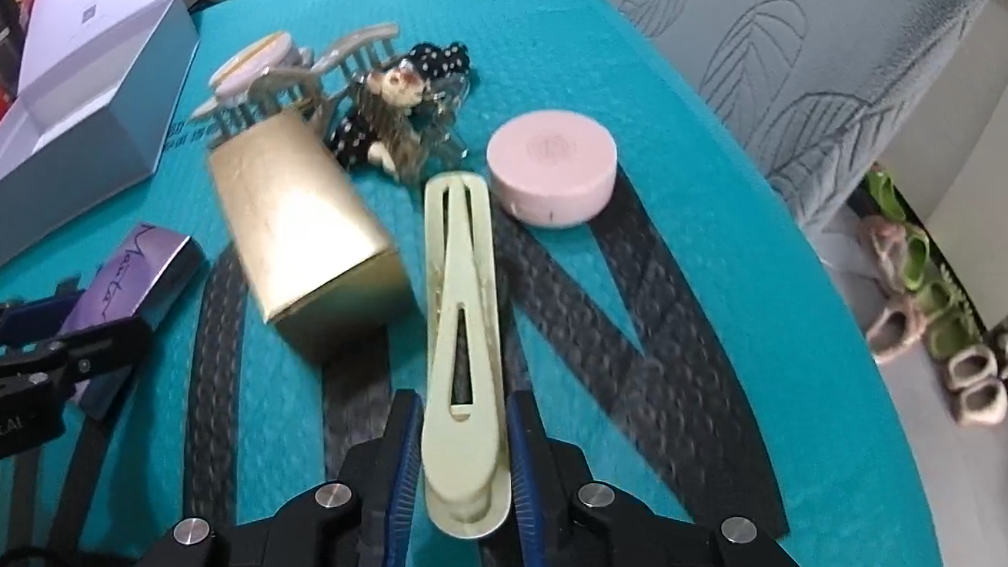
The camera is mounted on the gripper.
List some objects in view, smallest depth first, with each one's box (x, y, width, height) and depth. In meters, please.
1. gold box: [209, 111, 207, 253], 0.134 m
2. pink round container: [486, 110, 131, 118], 0.167 m
3. pink round container: [209, 31, 90, 70], 0.202 m
4. black polka dot scrunchie: [327, 111, 49, 59], 0.205 m
5. black polka dot scrunchie: [406, 42, 64, 40], 0.224 m

